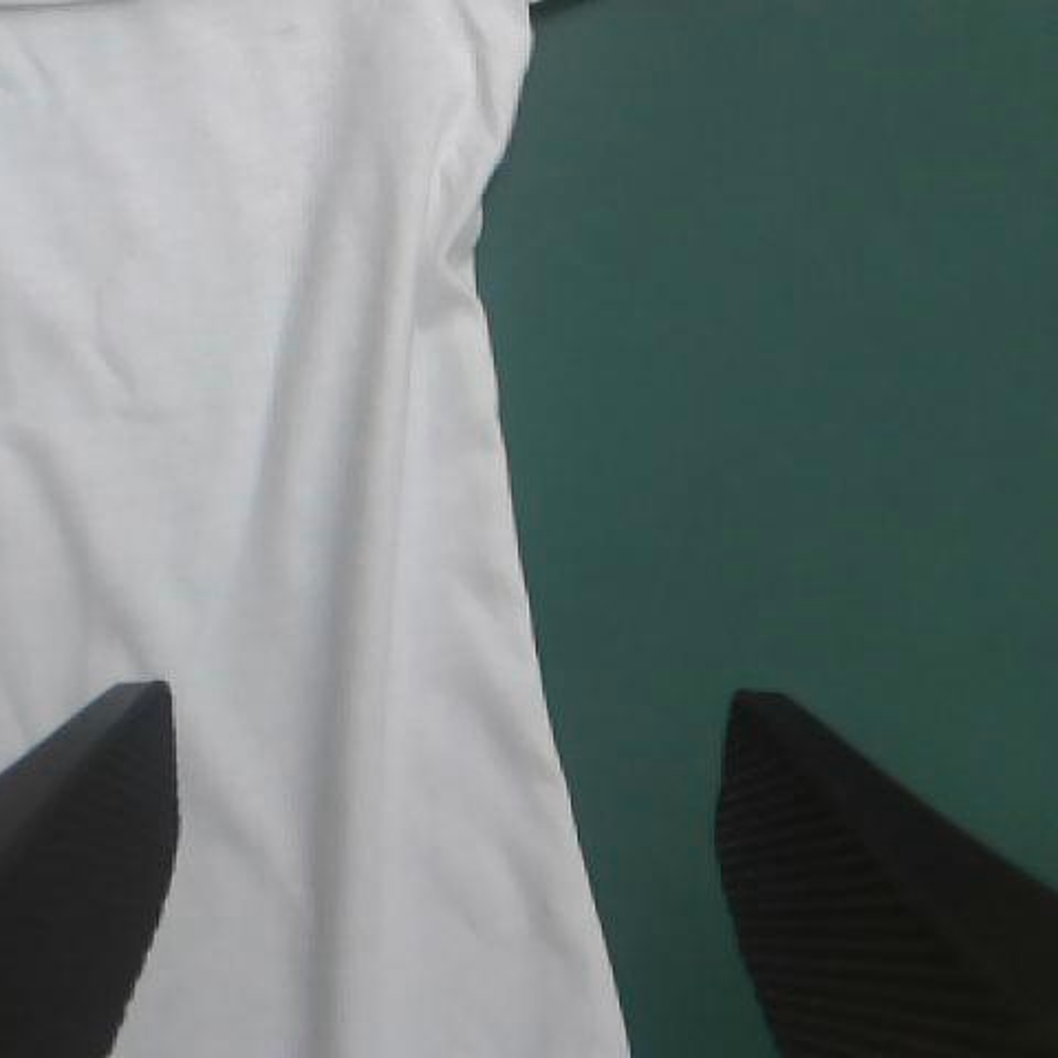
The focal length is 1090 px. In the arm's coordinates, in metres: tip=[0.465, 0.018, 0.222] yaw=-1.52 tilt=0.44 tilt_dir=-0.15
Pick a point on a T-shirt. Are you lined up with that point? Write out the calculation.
T-shirt: pixel (115, 369)
Spot straight below the gripper: (390, 654)
Error right in the image ≈ -0.062 m
Error up in the image ≈ 0.062 m
Image right, in the arm's axes = (cos(yaw), sin(yaw)) = (cos(-1.52), sin(-1.52)) = (0.051, -0.999)
Image up, in the arm's axes = (-sin(yaw), cos(yaw)) = (0.999, 0.051)
Move = error right · image right + error up · image up = -0.062 · (0.051, -0.999) + 0.062 · (0.999, 0.051) = (0.059, 0.065) m
Goal = tip + move = (0.465, 0.018) + (0.059, 0.065) = (0.524, 0.083) m
Distance to move = √(0.059² + 0.065²) = 0.088 m
Lined up (within 0.02 m)? 0.088 ≥ 0.02, so no
